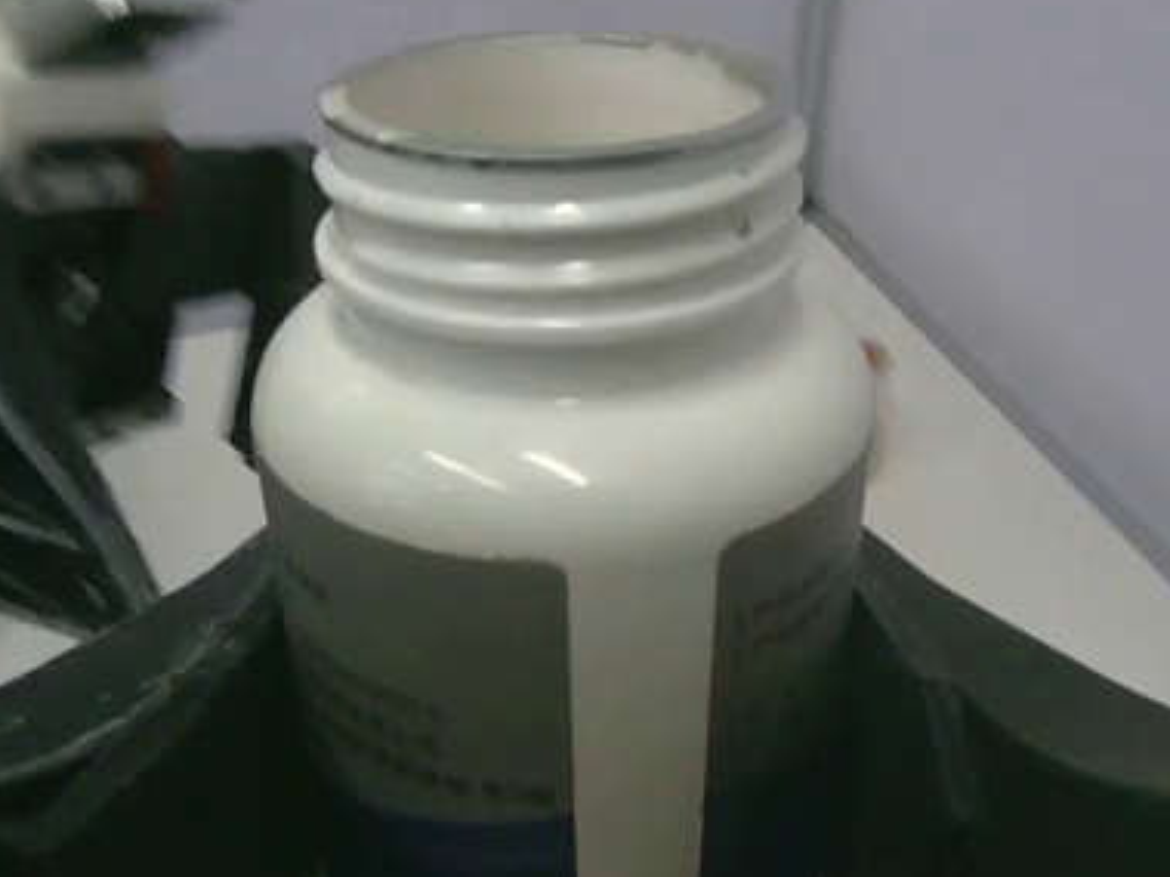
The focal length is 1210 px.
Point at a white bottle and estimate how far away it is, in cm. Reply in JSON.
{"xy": [563, 421], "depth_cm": 8.1}
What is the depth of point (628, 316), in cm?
7.9
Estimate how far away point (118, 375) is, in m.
0.344
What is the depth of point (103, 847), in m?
0.066
